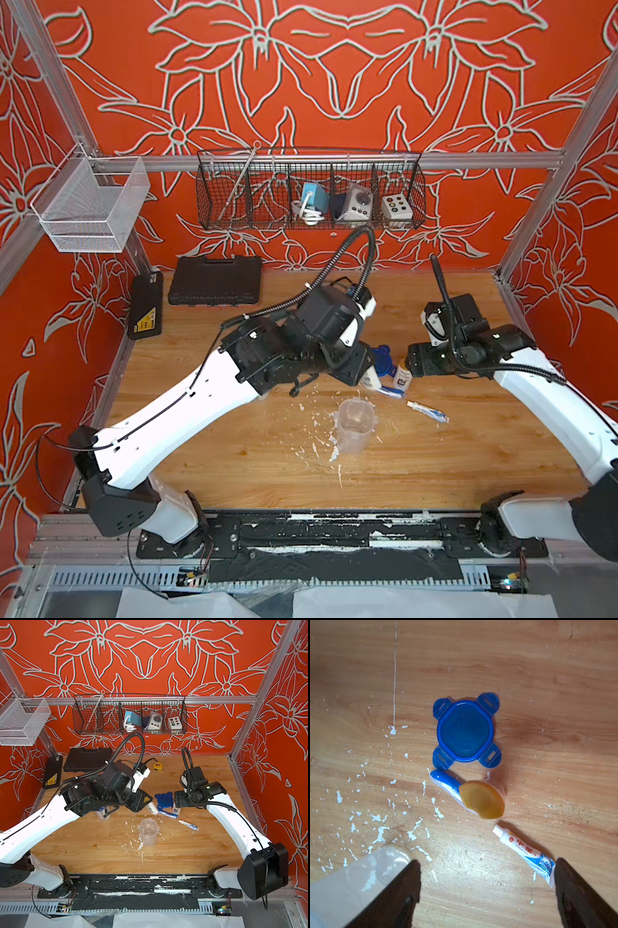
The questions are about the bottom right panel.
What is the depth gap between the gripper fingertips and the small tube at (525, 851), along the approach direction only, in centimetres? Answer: 9.7
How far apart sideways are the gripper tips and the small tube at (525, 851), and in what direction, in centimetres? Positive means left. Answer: -4.7
